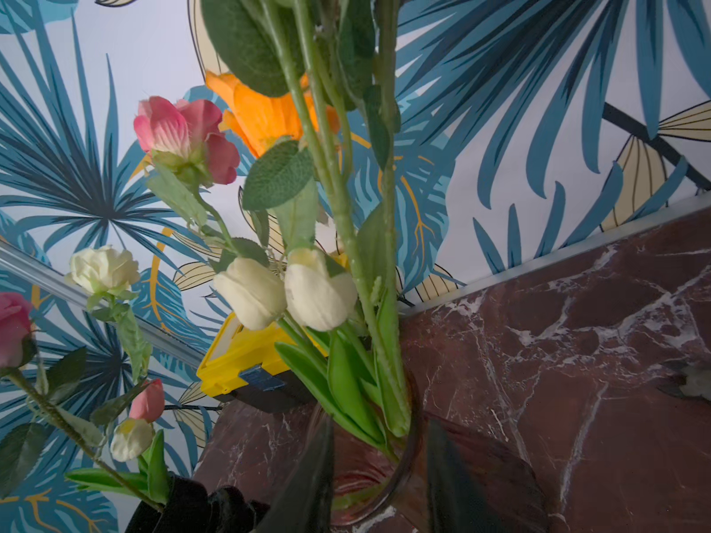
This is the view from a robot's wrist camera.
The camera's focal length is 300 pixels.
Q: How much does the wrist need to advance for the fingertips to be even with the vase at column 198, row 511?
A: 145 mm.
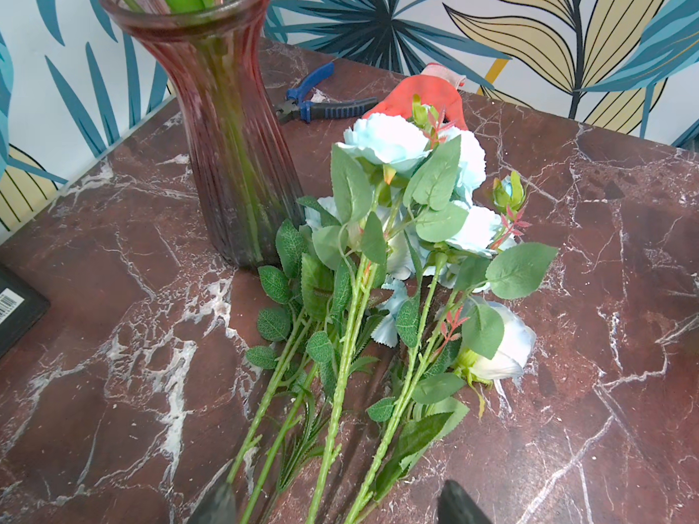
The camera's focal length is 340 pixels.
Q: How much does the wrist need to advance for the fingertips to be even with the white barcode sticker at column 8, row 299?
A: 207 mm.
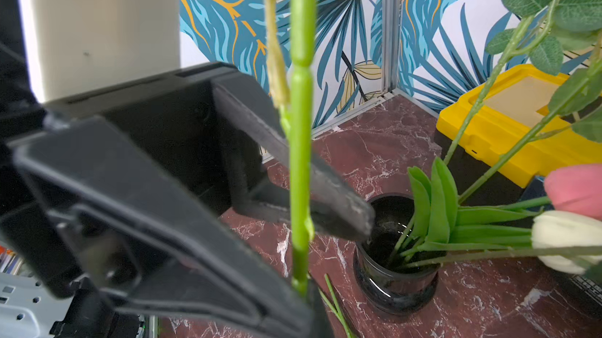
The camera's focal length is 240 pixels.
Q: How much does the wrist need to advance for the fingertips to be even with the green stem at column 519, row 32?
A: 160 mm.
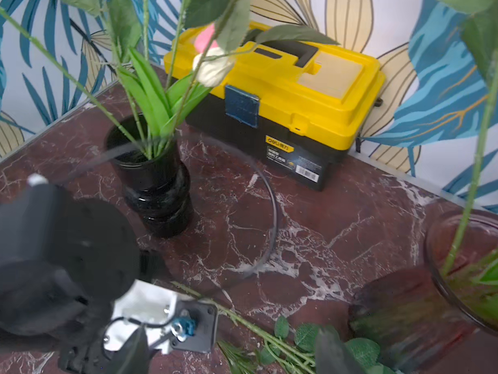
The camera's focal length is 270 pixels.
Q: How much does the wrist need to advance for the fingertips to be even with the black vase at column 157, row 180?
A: 264 mm.
